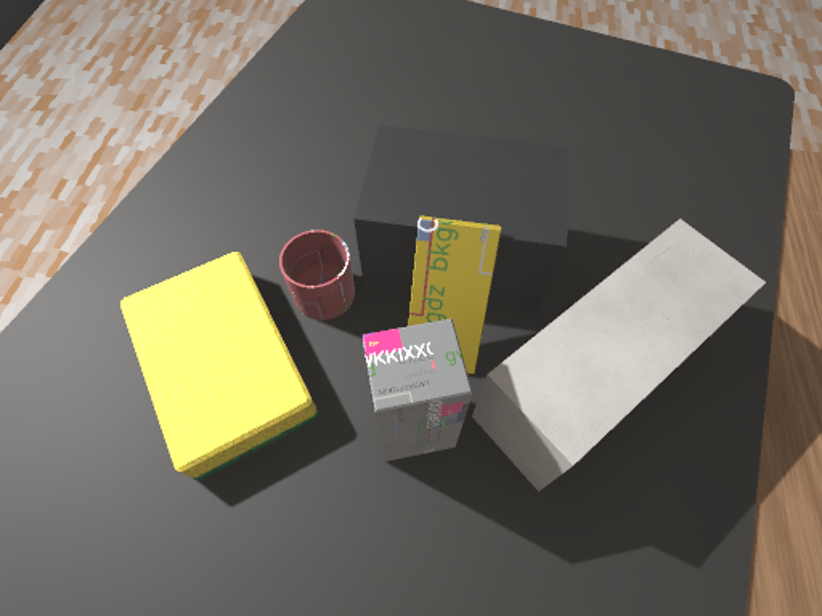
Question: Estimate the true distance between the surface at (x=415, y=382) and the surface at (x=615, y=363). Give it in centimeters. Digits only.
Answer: 9.6

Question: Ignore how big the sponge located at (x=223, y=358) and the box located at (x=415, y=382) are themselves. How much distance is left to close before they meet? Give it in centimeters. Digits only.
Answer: 3.1

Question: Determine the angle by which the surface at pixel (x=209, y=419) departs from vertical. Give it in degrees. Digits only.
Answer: 90

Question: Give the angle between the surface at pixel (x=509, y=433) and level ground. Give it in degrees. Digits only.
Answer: 90

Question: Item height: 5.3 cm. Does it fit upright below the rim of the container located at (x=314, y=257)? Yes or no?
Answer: no

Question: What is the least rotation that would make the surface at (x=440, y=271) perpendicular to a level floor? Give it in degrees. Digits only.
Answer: 32

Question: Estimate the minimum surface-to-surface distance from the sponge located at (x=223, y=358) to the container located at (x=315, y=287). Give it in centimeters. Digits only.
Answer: 1.6

